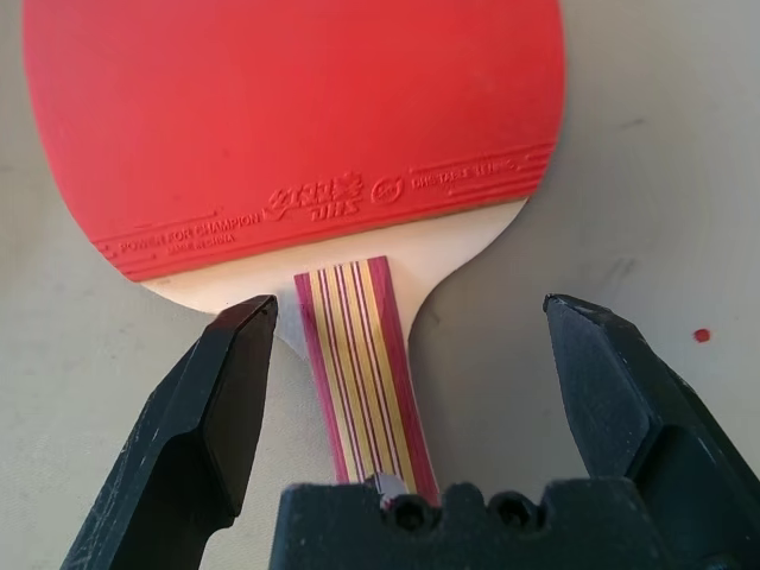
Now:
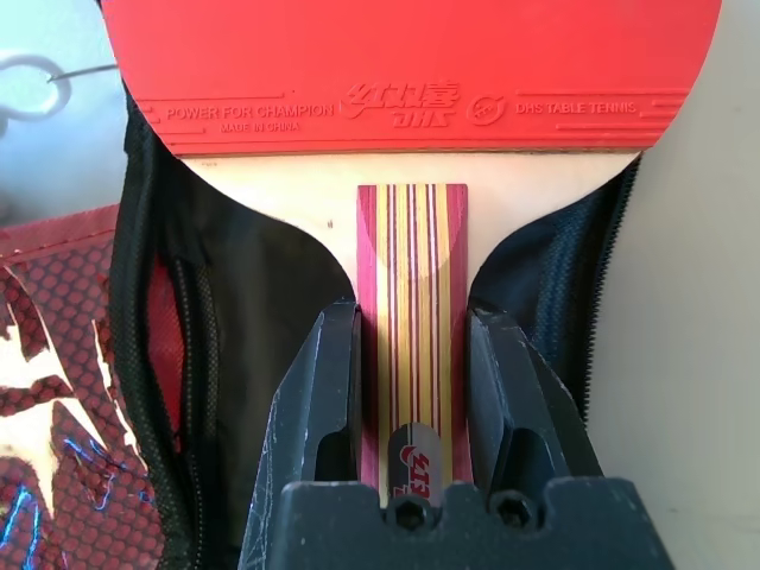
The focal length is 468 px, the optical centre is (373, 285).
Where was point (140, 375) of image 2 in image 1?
out of view
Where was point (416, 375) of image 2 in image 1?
moved
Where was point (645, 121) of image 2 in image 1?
moved
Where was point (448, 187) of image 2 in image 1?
moved
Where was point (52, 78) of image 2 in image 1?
out of view
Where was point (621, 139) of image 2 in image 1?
moved
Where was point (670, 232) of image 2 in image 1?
out of view
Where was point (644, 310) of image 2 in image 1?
out of view
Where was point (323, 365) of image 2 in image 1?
on the gripper
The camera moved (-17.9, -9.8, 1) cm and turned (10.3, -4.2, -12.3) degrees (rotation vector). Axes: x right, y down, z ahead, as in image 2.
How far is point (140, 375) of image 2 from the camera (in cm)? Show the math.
In image 1: out of view, so can't triangulate
Depth by eye ≈ 13.8 cm
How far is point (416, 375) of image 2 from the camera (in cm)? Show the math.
In image 1: it moved, so can't triangulate
Depth by eye ≈ 10.5 cm
